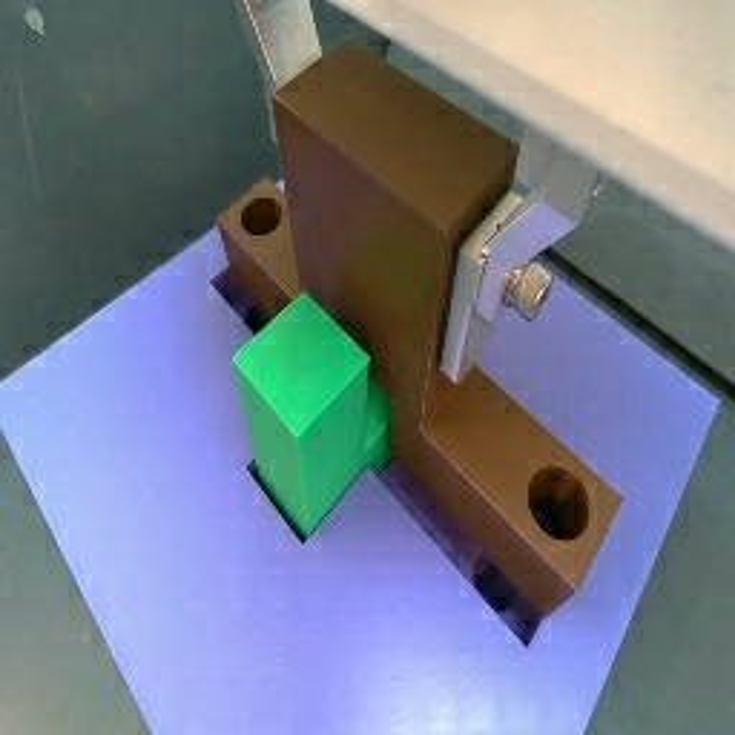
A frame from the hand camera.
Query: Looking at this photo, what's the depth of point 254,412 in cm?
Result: 14.2 cm.
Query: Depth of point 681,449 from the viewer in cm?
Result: 18.9 cm.
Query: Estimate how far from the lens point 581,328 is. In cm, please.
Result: 21.9 cm.
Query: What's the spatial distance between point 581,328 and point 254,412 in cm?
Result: 16.4 cm.
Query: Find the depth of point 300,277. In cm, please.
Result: 16.6 cm.
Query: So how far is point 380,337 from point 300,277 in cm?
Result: 4.0 cm.
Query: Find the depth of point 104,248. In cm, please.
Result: 27.4 cm.
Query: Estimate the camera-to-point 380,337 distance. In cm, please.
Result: 14.4 cm.
